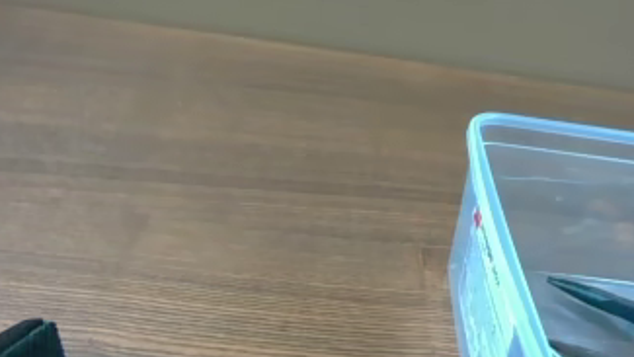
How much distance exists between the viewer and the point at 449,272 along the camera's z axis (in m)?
0.364

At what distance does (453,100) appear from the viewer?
557mm

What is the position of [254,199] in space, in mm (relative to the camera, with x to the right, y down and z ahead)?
(-38, 13, 404)

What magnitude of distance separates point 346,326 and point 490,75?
1.231 ft

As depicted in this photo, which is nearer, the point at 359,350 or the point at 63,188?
the point at 359,350

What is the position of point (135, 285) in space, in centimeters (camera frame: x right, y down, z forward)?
(-9.1, 5.4, 33.4)

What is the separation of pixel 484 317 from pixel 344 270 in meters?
0.108

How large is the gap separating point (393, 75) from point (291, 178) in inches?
7.92

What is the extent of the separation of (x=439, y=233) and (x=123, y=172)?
203mm

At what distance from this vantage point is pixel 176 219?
381 millimetres

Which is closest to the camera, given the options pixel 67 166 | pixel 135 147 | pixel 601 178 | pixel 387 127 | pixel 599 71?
pixel 601 178

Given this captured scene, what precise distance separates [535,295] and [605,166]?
3.30 inches

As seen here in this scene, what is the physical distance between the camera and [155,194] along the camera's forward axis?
39.7 centimetres

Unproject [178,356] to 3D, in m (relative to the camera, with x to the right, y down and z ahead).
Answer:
(-0.062, 0.080, 0.302)

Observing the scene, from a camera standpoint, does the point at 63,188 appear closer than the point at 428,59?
Yes

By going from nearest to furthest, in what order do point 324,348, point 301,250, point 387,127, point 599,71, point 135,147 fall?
1. point 324,348
2. point 301,250
3. point 135,147
4. point 387,127
5. point 599,71

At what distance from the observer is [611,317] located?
0.346 metres

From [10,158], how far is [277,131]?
0.577ft

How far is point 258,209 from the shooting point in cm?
39.7

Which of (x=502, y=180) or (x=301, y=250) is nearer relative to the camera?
(x=502, y=180)

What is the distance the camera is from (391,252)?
0.379 metres

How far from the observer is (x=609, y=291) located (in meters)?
0.369

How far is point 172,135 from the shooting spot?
0.454 meters
